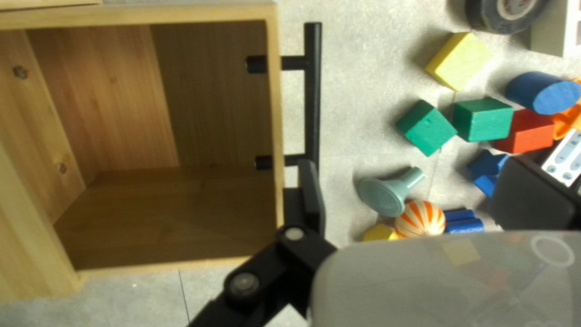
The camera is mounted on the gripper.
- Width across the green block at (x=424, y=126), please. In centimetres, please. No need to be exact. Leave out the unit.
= 5
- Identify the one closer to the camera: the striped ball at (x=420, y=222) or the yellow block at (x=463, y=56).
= yellow block
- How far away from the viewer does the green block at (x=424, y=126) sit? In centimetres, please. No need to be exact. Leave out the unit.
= 31
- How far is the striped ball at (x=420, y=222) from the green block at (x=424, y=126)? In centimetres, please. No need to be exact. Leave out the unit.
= 11
